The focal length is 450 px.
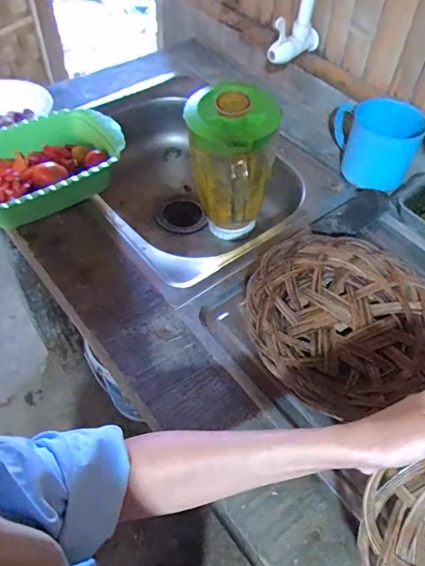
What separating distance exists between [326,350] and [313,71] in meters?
0.601

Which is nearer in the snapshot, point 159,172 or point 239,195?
point 239,195

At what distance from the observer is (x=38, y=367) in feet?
5.095

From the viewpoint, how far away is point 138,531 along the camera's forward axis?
3.948ft

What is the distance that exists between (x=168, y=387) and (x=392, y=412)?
266 millimetres

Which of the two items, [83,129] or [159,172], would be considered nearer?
[83,129]

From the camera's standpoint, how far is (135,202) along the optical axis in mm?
897

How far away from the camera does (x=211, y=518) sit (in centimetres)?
123.4

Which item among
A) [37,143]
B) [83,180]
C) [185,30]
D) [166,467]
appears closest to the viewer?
[166,467]

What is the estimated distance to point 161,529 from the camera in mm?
1216

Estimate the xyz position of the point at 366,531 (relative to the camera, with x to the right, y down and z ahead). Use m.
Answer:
(0.125, 0.202, 0.363)

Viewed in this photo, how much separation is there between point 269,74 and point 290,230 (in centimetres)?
44.9

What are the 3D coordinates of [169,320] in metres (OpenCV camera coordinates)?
(-0.056, 0.049, 0.587)

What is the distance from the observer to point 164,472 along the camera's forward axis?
36.0cm

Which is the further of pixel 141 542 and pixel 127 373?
pixel 141 542

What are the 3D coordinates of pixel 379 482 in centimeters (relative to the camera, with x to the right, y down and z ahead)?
(13.5, 16.2, 36.4)

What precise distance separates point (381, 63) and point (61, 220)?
0.580 meters

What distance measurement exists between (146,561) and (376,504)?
3.462 feet

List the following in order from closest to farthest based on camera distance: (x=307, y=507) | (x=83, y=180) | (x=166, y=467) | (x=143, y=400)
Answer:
1. (x=166, y=467)
2. (x=307, y=507)
3. (x=143, y=400)
4. (x=83, y=180)

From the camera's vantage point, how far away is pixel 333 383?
493 millimetres

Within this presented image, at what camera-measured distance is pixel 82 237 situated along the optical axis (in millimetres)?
676

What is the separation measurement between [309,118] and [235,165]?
0.973 feet

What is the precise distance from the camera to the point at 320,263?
0.599 meters
